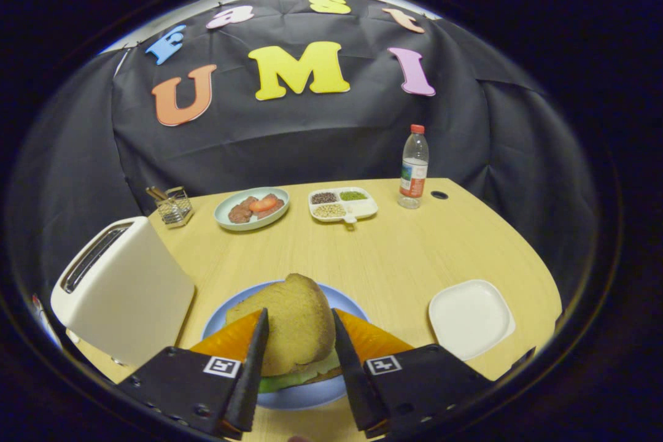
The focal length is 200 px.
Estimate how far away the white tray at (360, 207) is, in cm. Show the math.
Physical span ≈ 16.7 cm
Opposite edges: (309, 205), (377, 205)
Span in pixels = 377 - 309 = 68 px
Depth = focal length · physical span / span in pixels = 200 · 16.7 / 68 = 49.1 cm
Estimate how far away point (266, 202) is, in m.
0.50
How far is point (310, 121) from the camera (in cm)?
63.1
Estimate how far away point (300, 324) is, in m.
0.12
